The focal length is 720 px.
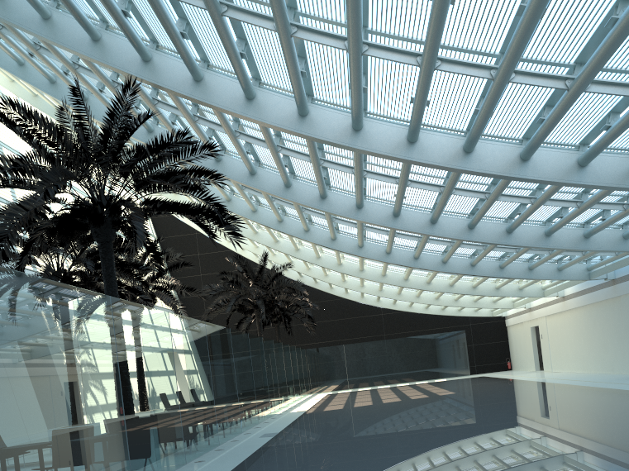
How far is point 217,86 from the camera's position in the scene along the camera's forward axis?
13.0m

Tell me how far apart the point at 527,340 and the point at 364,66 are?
95.4 ft

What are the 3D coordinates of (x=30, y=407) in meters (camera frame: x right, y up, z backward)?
(-2.74, -1.64, -6.81)

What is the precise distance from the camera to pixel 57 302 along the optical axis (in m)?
7.91

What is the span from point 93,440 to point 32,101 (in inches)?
815

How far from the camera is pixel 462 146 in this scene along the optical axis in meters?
12.6

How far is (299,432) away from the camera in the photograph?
16.2 meters

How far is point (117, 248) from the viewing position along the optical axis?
18939 mm

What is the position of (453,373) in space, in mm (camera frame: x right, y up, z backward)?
(7999, -7888, -40665)

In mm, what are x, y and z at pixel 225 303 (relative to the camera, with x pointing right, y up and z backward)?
(-3778, -2880, -30555)

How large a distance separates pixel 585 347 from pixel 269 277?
1350 cm

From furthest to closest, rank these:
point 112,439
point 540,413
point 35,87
1. point 35,87
2. point 540,413
3. point 112,439

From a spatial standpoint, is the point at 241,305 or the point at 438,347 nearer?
the point at 241,305

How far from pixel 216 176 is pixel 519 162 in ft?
17.9

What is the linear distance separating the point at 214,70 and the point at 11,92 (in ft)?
53.1

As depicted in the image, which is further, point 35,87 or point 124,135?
point 35,87

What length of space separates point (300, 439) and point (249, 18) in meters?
8.33

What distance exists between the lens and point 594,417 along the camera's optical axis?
1213 cm

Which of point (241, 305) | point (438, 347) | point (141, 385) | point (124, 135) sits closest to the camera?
point (141, 385)

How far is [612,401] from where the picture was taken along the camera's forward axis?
14.9 m

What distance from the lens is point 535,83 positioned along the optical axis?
9.65 metres

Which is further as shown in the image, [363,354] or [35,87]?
[363,354]

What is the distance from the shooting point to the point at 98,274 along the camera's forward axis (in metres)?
18.8
